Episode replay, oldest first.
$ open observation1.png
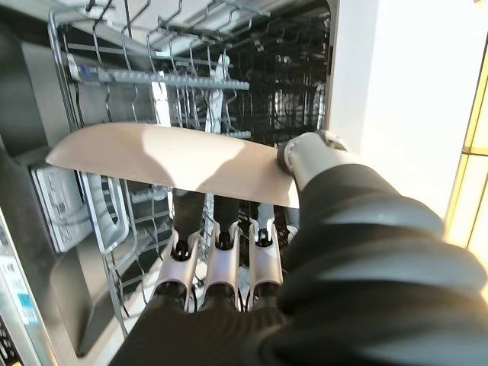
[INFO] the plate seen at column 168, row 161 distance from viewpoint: 11.6 centimetres.
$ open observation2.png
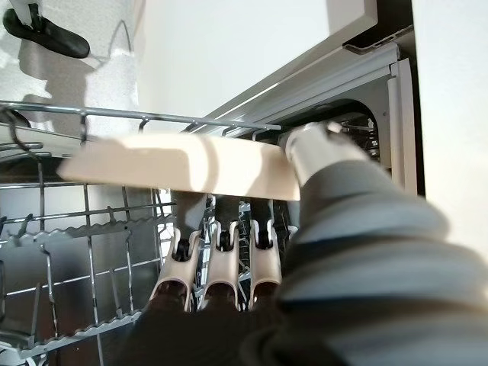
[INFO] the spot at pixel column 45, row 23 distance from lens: 59.2 centimetres.
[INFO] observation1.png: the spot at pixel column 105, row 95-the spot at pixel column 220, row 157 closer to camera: The spot at pixel column 220, row 157.
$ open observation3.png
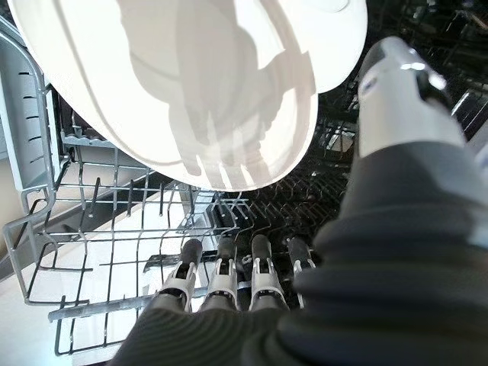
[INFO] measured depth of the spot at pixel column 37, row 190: 25.3 centimetres.
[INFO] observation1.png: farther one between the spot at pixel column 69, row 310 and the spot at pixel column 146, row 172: The spot at pixel column 69, row 310.
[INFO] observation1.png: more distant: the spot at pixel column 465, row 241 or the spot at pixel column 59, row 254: The spot at pixel column 465, row 241.
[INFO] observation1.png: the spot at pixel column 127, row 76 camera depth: 31.5 centimetres.
